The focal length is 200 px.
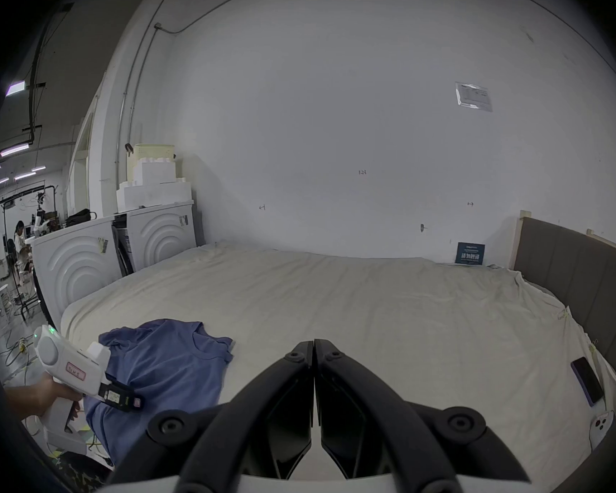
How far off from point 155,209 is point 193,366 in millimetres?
1178

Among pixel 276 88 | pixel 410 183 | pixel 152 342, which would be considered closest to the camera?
pixel 152 342

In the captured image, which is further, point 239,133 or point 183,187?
point 183,187

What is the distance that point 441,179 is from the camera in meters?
0.88

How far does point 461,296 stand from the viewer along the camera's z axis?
56.7cm

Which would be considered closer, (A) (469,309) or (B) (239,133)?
(A) (469,309)

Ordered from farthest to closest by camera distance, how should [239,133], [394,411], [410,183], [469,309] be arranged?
1. [239,133]
2. [410,183]
3. [469,309]
4. [394,411]

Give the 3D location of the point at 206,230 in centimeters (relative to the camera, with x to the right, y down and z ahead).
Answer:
(-85.0, -13.5, 157.2)

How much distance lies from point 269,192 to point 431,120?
1.05 m

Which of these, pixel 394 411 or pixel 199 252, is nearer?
pixel 394 411

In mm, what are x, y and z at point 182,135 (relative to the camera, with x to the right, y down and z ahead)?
(-1155, -1014, 1463)

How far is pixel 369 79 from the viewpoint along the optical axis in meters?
0.86

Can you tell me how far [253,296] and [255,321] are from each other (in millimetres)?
143

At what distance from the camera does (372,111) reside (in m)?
0.92

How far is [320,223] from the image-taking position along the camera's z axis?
3.891 feet

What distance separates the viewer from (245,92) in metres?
1.15

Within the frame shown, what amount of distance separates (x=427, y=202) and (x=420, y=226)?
0.13 m

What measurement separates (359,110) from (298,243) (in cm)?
86.6

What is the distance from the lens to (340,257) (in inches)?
41.99

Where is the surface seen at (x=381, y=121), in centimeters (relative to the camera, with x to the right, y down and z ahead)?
(38.4, -67.4, 91.7)

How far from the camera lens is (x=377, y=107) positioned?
35.49 inches

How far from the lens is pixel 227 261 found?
3.366 feet

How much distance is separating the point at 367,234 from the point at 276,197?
23.81 inches
